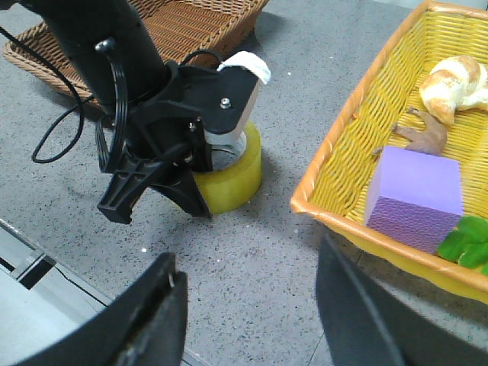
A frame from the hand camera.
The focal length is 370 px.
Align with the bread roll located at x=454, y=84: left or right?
right
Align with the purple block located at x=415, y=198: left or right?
right
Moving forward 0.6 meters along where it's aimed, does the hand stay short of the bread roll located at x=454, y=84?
No.
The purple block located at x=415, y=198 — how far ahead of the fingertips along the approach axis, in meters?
0.166
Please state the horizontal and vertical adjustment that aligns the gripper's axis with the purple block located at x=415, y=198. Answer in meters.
0.129 right, then 0.048 down
